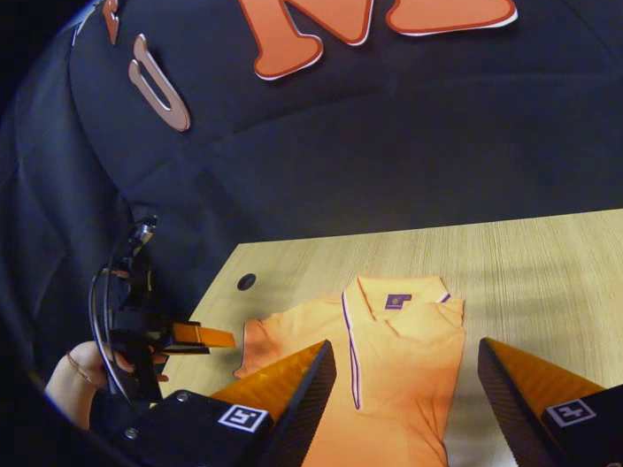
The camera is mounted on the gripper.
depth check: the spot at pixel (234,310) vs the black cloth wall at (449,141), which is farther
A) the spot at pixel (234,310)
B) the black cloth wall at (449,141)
A)
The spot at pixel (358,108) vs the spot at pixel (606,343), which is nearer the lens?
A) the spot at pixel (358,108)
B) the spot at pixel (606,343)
B)
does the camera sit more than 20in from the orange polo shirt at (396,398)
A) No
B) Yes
A)
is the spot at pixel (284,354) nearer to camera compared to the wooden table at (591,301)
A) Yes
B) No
B)
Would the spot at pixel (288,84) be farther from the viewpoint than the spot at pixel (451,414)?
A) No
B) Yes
B)
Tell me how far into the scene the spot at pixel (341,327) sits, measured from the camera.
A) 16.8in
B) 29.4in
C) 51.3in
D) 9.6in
A)
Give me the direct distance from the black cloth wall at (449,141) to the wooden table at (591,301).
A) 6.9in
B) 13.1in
B)
